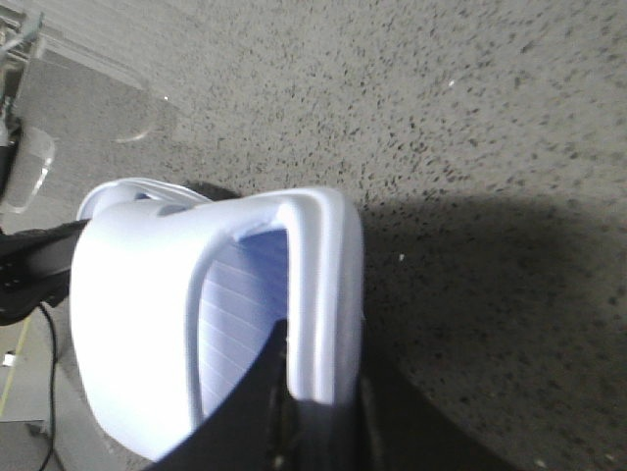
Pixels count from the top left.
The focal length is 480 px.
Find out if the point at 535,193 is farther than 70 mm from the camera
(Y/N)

Y

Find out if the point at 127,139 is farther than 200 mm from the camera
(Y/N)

Y

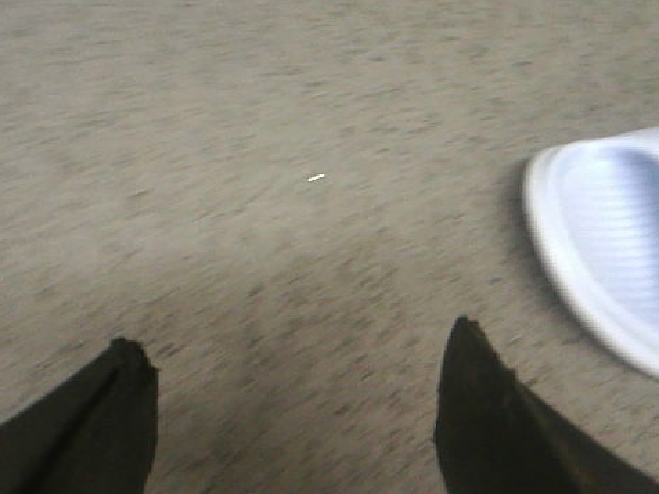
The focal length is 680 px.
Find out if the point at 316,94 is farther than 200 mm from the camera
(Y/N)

Y

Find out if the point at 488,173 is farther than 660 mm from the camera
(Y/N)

N

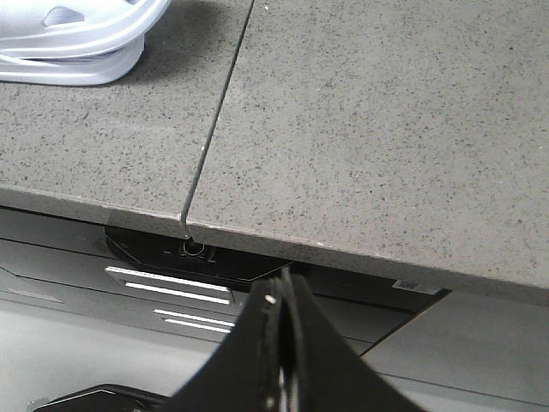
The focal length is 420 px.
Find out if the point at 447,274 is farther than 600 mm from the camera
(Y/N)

N

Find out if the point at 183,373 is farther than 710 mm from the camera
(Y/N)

Y

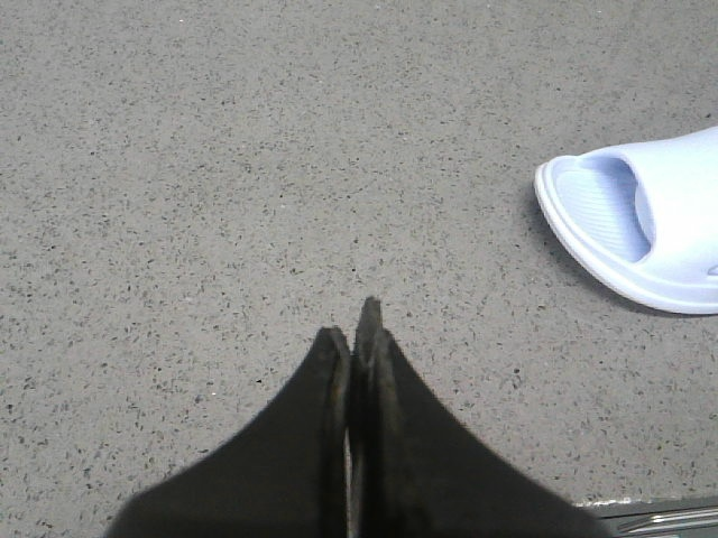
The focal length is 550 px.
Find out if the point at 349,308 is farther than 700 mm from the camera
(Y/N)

N

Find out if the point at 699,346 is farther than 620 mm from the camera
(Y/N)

N

